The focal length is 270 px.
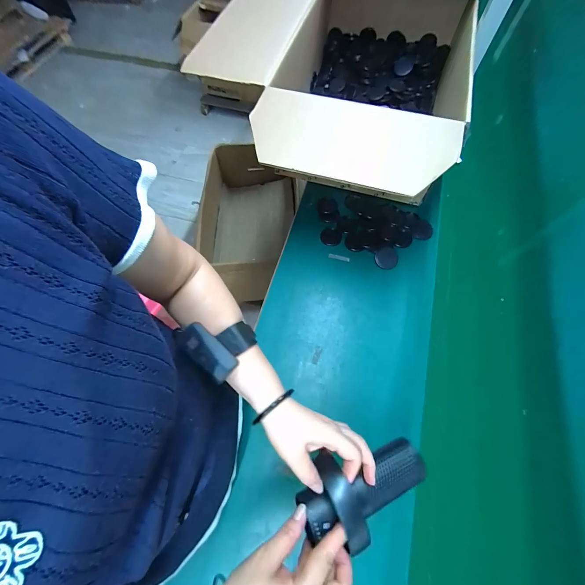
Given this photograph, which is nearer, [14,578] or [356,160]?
[14,578]

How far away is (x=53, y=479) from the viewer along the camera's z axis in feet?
0.434

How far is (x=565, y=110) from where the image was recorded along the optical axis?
921 millimetres

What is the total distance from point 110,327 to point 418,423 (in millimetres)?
489

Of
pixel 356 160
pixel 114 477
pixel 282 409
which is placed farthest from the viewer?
pixel 356 160

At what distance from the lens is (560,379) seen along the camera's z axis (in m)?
0.545

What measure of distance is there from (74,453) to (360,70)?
109.5cm

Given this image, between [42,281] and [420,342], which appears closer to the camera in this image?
[42,281]

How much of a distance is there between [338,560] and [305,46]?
1.422m

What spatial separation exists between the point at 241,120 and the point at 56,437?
224.1cm

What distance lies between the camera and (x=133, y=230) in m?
0.216

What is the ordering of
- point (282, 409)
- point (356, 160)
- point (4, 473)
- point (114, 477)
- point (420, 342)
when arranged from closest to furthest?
1. point (4, 473)
2. point (114, 477)
3. point (282, 409)
4. point (420, 342)
5. point (356, 160)

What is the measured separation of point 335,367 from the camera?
1.704ft

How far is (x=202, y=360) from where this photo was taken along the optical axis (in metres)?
0.277

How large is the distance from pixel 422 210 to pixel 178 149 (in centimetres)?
179.2

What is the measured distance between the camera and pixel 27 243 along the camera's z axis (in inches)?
5.21

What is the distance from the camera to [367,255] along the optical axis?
615mm

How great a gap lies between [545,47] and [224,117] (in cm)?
177.4

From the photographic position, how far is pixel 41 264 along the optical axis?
0.448 feet

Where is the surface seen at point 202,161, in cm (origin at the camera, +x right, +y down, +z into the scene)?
(-59.5, -86.9, 176.7)

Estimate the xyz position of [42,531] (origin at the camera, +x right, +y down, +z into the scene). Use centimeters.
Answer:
(-12.3, 11.8, 13.1)

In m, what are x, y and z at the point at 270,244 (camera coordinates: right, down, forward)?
(-0.109, -0.235, 1.310)

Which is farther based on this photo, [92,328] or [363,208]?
[363,208]
